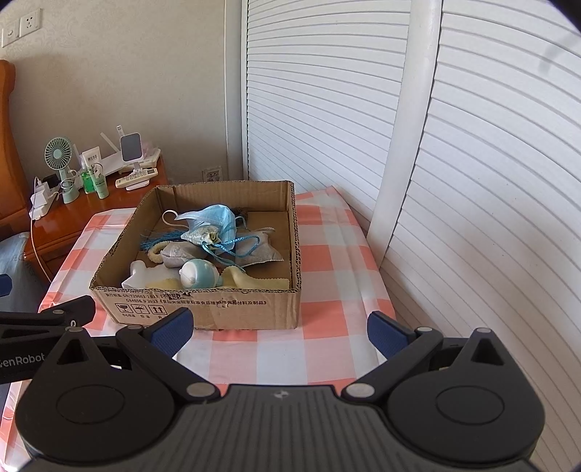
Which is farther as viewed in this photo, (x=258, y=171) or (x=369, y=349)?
(x=258, y=171)

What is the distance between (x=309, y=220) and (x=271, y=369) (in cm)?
28.5

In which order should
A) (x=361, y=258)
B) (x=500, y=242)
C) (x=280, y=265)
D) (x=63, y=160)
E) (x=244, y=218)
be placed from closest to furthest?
(x=500, y=242), (x=280, y=265), (x=361, y=258), (x=244, y=218), (x=63, y=160)

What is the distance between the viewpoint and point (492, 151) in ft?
0.71

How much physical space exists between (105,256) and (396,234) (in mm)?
432

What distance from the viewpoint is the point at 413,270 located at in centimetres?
39.3

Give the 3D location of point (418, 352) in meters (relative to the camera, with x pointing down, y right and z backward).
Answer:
(0.032, 0.042, -0.071)

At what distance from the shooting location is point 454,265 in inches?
12.41

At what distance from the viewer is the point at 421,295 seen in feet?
1.27

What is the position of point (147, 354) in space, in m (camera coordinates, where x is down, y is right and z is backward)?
(0.031, -0.040, -0.068)

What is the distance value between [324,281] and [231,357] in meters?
0.17

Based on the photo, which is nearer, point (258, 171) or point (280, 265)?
point (280, 265)

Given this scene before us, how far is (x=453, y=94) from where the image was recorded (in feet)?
0.77

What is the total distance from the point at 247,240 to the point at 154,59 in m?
0.81

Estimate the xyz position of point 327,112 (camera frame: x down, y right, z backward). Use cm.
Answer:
(-29.2, 9.9, -52.3)

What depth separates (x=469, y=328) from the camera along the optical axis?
1.003ft

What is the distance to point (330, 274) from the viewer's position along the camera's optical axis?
1.295 ft

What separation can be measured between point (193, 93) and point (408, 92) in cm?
83.2

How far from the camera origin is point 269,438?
4.3 centimetres

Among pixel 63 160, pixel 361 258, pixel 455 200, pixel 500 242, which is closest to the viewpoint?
pixel 500 242

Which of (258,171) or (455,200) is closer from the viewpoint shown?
(455,200)

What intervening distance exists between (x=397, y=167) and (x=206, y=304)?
0.32 metres

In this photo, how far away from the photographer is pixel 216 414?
48 mm
